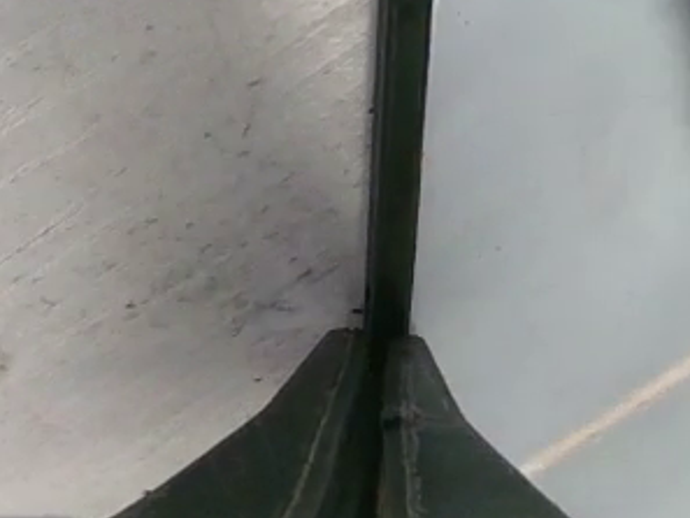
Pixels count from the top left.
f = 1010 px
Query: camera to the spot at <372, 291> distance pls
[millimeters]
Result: About 148mm
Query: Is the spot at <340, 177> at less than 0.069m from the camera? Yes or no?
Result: No
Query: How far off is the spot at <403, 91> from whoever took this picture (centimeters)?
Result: About 13.2cm
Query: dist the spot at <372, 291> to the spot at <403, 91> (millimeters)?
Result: About 32mm
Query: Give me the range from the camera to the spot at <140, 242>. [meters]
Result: About 0.136m
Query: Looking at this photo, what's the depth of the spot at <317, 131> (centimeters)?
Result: About 13.2cm
